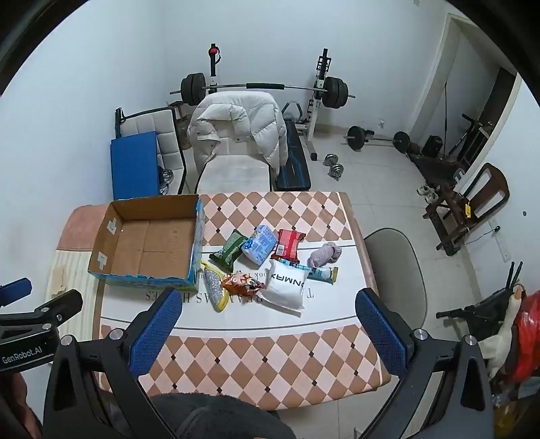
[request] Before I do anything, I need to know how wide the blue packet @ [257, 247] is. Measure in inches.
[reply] 3 in.
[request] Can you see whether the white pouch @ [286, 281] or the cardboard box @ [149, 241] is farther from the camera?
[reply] The cardboard box.
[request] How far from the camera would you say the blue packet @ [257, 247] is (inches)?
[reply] 22 in.
